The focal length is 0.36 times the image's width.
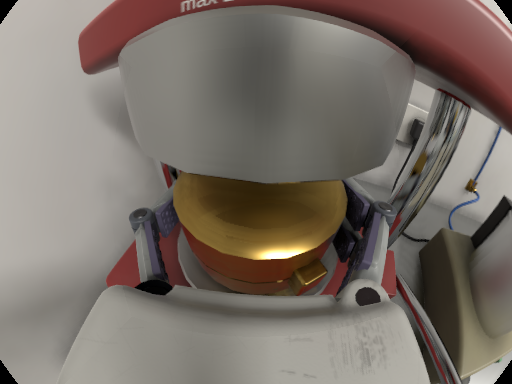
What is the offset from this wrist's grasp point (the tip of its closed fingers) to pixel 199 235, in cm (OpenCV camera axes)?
(-2.7, 1.5, -5.4)

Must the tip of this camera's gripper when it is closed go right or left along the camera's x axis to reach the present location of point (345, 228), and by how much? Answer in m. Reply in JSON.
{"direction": "right", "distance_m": 0.054}

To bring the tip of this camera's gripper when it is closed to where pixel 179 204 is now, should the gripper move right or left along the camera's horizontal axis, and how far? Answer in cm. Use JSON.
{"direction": "left", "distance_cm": 4.2}

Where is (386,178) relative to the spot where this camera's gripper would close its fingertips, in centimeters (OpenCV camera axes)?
(31.1, -3.7, 23.6)

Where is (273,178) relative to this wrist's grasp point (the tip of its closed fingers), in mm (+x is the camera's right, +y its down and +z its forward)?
(1, -7, -93)

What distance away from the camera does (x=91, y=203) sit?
16.3 cm

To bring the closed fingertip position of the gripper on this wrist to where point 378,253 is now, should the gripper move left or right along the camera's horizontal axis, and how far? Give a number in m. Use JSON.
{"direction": "right", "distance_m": 0.040}

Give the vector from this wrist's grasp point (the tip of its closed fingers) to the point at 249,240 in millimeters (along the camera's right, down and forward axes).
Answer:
(-5, 15, -58)

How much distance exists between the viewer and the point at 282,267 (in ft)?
0.250

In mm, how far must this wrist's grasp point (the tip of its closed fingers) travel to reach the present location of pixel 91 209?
210

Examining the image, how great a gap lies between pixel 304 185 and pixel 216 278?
77mm

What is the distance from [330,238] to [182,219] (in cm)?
7.1

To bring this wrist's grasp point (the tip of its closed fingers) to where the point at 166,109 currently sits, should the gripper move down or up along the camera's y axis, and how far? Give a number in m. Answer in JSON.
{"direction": "up", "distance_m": 0.021}

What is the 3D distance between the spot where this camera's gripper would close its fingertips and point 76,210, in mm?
214

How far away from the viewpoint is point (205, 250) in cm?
7.9

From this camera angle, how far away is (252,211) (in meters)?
0.084

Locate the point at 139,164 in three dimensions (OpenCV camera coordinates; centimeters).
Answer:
(-17.0, -4.0, 23.1)

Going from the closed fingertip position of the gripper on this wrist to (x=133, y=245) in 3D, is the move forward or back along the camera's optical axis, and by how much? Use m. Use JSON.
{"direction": "forward", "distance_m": 0.029}

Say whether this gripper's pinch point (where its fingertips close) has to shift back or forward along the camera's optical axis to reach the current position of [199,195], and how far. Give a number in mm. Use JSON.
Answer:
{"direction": "back", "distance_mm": 40}

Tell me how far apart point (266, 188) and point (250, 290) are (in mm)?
61
